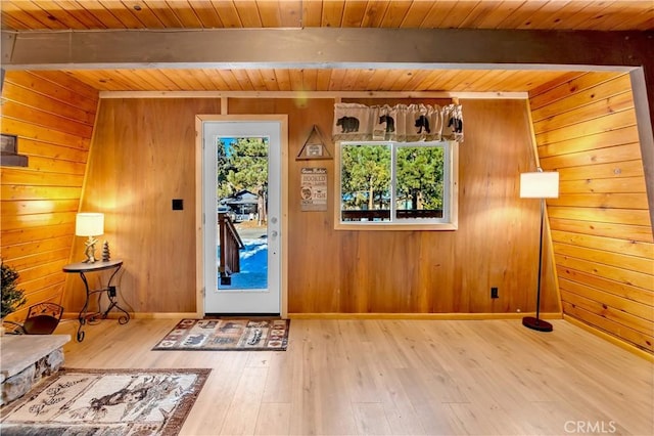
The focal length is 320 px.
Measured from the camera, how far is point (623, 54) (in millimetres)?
2098

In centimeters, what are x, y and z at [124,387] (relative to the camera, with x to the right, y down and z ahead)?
(-141, 118, 222)

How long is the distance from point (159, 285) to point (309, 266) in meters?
1.66

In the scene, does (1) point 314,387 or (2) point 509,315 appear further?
(2) point 509,315

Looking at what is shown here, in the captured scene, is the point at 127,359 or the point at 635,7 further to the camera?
the point at 127,359

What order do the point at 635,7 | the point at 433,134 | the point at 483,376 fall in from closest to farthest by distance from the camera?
the point at 635,7 < the point at 483,376 < the point at 433,134

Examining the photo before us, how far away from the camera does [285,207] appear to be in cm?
350

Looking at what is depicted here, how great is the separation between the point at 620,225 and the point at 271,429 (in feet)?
10.4

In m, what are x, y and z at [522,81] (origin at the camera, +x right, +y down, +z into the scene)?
(1.92, -1.34, 3.13)

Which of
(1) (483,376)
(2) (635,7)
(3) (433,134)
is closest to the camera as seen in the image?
(2) (635,7)

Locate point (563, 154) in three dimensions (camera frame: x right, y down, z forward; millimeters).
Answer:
(2345, -633, 3170)

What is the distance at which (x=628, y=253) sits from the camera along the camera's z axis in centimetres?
271

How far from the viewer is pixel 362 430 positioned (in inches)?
72.2

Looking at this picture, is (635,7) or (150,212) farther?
(150,212)

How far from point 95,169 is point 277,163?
1.97 meters

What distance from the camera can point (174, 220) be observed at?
139 inches

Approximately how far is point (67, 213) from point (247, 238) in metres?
1.82

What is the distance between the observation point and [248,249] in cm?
357

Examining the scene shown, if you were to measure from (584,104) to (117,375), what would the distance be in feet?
14.5

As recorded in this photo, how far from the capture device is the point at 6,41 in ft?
6.82

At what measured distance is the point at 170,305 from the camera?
355cm

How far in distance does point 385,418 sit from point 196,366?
4.94ft

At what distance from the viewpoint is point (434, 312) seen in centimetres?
358
